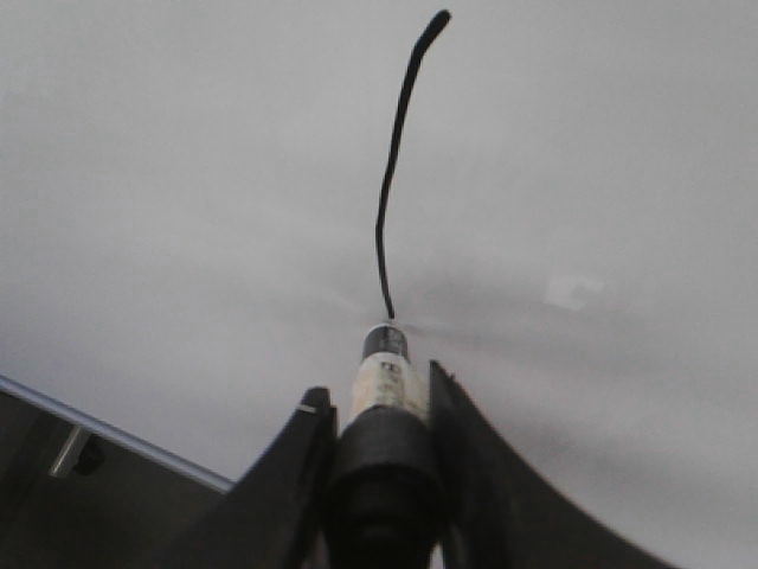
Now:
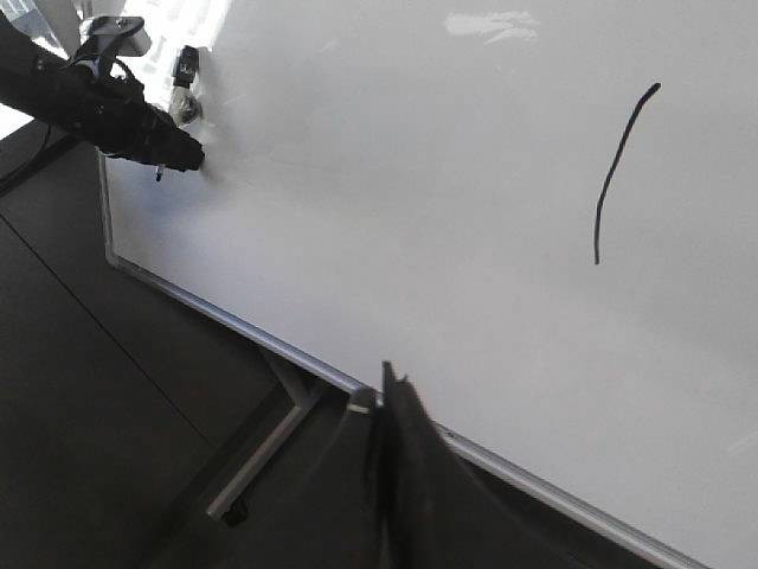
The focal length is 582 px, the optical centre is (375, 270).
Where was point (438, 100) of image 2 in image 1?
[66, 29]
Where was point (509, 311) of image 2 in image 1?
[282, 363]
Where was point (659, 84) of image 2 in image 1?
[442, 17]
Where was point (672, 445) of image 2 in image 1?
hidden
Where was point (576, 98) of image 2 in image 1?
[298, 40]
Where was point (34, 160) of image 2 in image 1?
out of view
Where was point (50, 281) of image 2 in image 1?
out of view
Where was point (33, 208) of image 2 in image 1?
out of view
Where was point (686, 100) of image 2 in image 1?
[496, 52]
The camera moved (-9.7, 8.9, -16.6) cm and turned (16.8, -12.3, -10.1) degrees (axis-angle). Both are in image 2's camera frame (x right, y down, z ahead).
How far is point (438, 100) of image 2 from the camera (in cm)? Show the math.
In image 1: (66, 29)
Lens distortion: small
Without the rotation = (66, 29) rotated by (-16.8, 12.3, 10.1) degrees = (254, 190)
Disparity in x = 254 - 438 = -184 px
Pixels from centre = 254 - 375 = -121 px
Depth = (focal length · move right - pixels from centre · move ahead) / disparity = (582 · (-9.7) - (-121) · (-16.6)) / (-184) = (-5645.4 - 2008.6) / (-184) = -7654 / (-184) = 41.6 cm
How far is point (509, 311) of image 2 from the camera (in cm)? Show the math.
In image 1: (282, 363)
Lens distortion: small
Without the rotation = (282, 363) rotated by (-16.8, 12.3, 10.1) degrees = (373, 540)
Disparity in y = 540 - 311 = 229 px
Pixels from centre = 540 - 270 = 270 px
Depth = (focal length · move down - pixels from centre · move ahead) / disparity = (582 · 8.9 - 270 · (-16.6)) / 229 = (5179.8 - (-4482)) / 229 = 9661.8 / 229 = 42.2 cm
